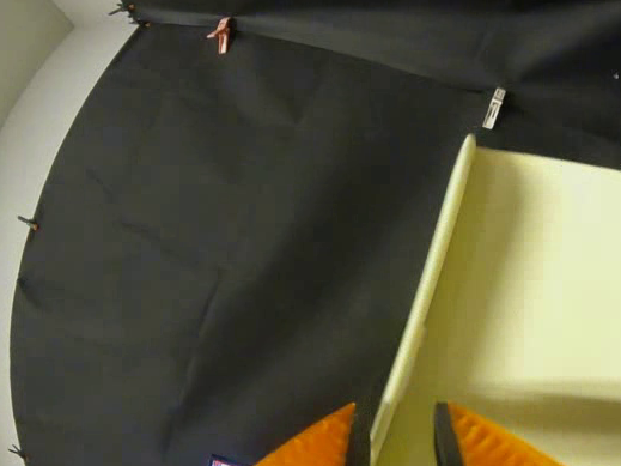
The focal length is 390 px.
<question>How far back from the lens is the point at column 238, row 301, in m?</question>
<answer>0.855 m, roughly.</answer>
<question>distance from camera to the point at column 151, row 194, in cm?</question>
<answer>100.7 cm or so.</answer>
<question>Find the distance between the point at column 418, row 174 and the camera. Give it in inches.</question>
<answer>I'd say 31.6 in.</answer>
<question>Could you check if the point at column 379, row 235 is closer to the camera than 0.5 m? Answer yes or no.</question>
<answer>No</answer>
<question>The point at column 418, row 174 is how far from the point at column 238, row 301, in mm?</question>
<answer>Close to 503 mm.</answer>
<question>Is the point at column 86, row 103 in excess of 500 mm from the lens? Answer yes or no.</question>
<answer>Yes</answer>
